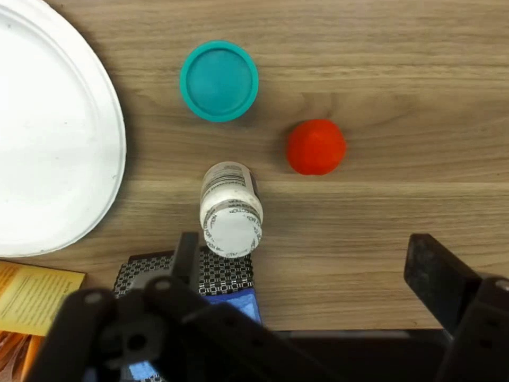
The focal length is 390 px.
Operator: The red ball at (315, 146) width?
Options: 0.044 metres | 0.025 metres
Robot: 0.044 metres
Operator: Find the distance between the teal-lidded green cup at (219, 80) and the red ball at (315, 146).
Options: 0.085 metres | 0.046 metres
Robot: 0.085 metres
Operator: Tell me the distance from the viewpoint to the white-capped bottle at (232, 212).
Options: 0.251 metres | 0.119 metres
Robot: 0.251 metres
